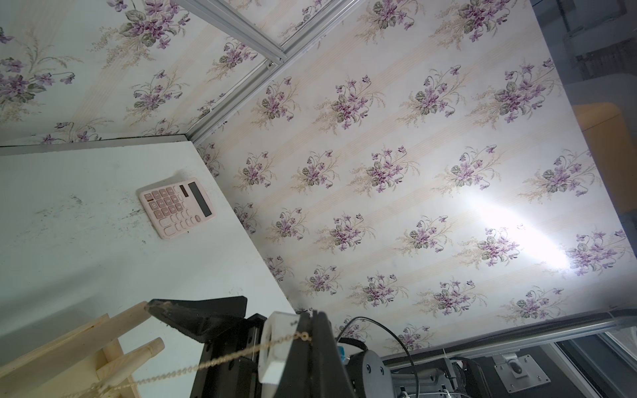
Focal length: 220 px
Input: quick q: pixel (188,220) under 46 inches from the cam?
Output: yes
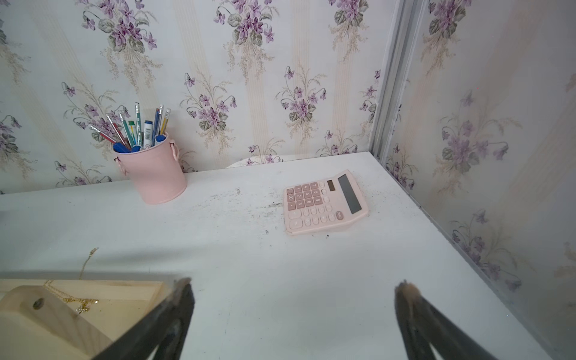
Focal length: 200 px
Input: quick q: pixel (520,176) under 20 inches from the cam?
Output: yes
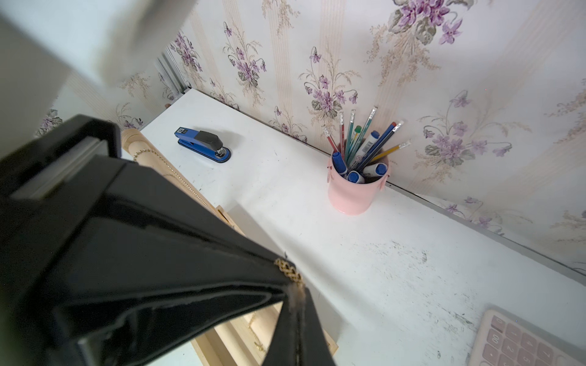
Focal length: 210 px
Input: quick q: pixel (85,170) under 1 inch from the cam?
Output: no
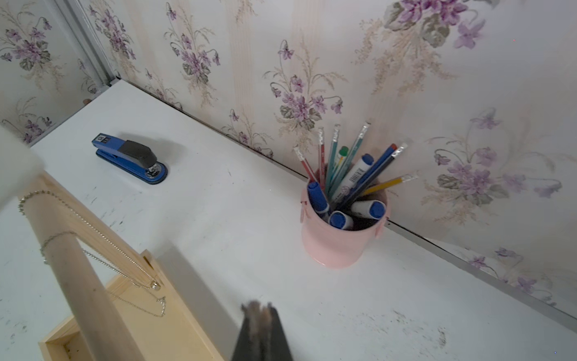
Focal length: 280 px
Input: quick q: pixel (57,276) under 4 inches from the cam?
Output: no
